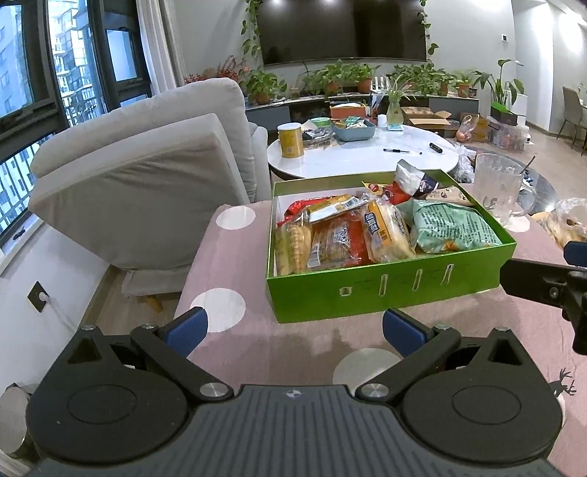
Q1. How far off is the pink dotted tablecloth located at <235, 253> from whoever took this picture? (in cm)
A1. approximately 39 centimetres

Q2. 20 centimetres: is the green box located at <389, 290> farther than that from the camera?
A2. yes

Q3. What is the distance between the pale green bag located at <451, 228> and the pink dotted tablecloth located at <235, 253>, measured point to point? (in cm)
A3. approximately 29 centimetres

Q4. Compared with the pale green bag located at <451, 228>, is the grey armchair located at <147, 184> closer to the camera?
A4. no

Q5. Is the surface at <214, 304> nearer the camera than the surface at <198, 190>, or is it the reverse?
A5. the surface at <214, 304>

